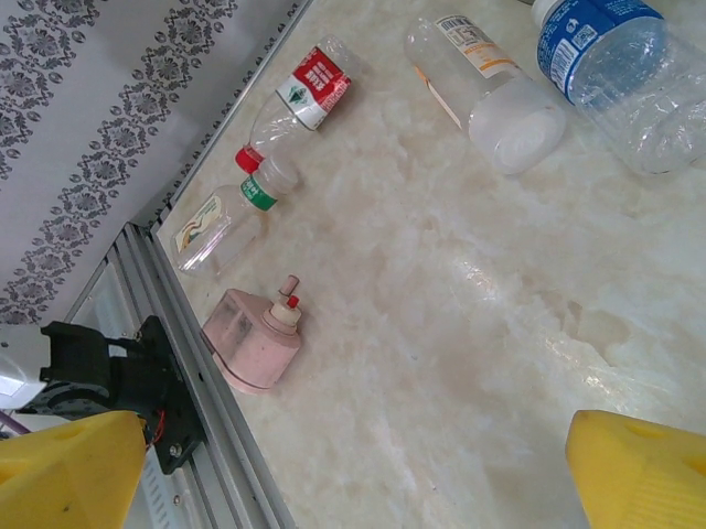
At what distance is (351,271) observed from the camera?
15.78 inches

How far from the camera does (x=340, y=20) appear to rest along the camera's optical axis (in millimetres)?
517

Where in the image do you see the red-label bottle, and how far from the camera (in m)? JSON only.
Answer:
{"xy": [309, 88], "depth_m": 0.450}

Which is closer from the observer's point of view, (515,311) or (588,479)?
(588,479)

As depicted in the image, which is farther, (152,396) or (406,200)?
(152,396)

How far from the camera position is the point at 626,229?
27.6 centimetres

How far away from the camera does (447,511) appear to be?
0.962ft

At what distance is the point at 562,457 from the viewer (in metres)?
0.263

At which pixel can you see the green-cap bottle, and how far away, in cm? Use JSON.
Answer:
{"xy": [226, 215], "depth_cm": 45.5}

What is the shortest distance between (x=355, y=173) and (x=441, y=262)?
14.1 cm

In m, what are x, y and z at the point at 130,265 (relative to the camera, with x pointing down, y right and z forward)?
(-0.006, -0.344, 0.666)

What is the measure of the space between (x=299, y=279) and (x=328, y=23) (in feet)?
1.068

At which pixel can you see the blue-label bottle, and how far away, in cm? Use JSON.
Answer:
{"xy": [607, 66], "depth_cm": 25.4}

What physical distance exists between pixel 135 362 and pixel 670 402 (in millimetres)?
487

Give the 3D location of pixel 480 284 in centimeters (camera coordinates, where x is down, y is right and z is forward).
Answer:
(1.2, 9.5, 32.4)

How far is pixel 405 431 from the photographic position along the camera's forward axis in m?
0.328

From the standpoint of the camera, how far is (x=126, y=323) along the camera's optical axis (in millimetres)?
621

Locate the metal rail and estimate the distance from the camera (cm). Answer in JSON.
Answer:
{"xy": [166, 287], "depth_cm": 60.3}

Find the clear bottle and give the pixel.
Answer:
[485, 88]

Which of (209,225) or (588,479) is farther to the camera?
(209,225)

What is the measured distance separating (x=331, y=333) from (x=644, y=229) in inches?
9.94

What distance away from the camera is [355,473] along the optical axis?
342 mm
